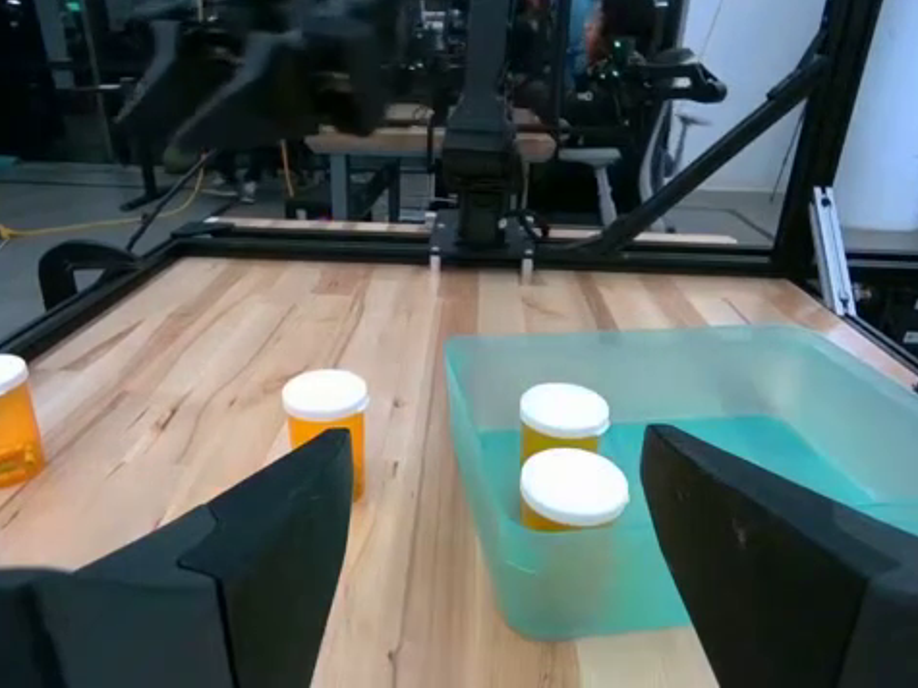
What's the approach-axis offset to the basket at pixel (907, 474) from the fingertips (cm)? About 21.4cm, forward only.
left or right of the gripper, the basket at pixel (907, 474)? Right, that's it.
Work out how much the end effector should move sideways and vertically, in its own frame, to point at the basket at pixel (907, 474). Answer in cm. Shift 25.3cm to the right and 13.5cm down.
